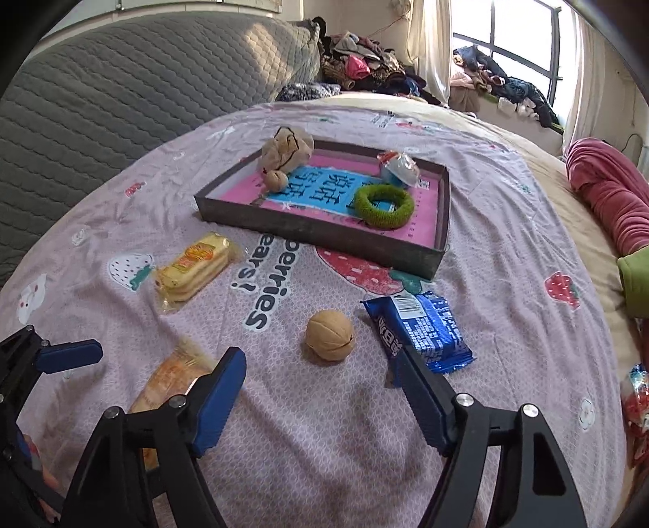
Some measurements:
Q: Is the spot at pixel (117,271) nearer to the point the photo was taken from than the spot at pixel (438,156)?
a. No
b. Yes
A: b
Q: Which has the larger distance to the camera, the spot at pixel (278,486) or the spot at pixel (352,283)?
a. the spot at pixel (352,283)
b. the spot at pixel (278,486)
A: a
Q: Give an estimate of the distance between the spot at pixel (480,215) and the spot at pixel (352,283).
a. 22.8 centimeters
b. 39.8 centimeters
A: a
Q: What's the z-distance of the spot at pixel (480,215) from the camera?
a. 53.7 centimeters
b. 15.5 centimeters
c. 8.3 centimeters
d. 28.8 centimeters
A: d
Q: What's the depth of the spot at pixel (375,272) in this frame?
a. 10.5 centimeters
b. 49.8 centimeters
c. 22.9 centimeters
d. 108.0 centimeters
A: c
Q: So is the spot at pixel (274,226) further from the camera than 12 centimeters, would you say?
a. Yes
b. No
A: a
